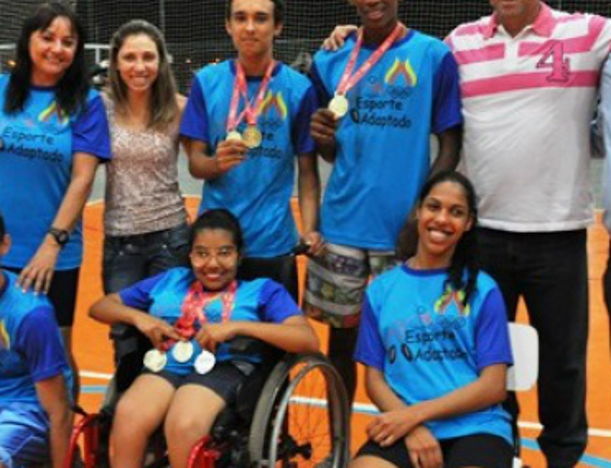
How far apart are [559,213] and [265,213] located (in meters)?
0.89

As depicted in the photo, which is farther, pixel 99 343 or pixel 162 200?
pixel 99 343

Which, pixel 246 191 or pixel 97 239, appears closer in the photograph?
pixel 246 191

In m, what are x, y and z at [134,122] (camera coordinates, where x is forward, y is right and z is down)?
(3.13, -0.57, -0.37)

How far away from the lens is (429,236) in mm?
2465

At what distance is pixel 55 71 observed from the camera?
3.00 m

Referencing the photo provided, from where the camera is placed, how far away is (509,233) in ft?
9.14

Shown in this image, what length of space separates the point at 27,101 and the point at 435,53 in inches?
51.5

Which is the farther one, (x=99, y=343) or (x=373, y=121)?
(x=99, y=343)

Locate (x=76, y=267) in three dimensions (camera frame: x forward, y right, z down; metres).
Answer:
(3.12, -0.75, 0.11)

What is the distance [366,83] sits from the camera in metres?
2.79

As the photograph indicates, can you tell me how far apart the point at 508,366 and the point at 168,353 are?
38.3 inches

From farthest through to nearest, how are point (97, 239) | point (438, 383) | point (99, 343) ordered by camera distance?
1. point (97, 239)
2. point (99, 343)
3. point (438, 383)

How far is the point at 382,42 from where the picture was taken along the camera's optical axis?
110 inches

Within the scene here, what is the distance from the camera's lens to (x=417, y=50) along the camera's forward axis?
2.74 metres

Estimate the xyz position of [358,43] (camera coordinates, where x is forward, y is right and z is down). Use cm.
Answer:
(285, 16, -59)

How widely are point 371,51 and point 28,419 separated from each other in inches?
59.7

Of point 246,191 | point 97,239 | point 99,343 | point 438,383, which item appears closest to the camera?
point 438,383

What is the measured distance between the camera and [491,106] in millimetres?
2717

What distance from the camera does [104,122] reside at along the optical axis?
3057 millimetres

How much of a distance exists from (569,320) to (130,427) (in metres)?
1.34

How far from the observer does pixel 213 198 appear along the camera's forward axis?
2.95 m

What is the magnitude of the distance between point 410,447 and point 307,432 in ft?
4.21
